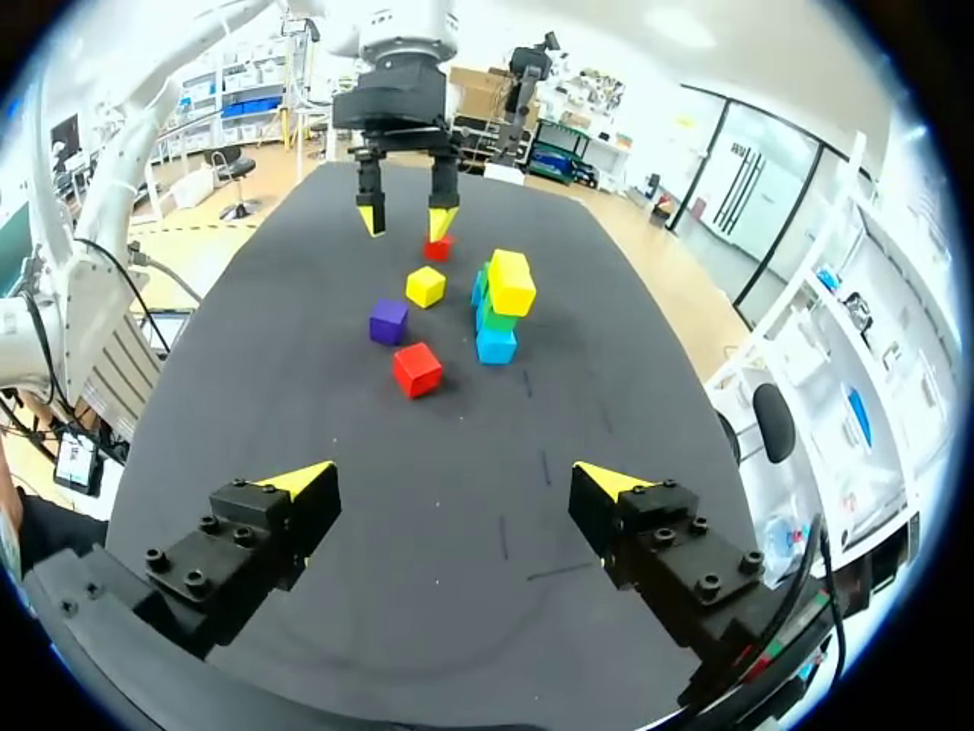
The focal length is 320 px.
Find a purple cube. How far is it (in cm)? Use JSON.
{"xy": [387, 323], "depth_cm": 28.9}
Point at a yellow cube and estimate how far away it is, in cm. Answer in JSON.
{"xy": [423, 285], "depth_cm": 33.5}
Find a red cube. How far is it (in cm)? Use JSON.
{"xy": [417, 369], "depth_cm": 26.0}
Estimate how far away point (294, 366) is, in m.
0.268
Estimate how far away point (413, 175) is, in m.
0.637
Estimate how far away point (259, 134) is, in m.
3.001
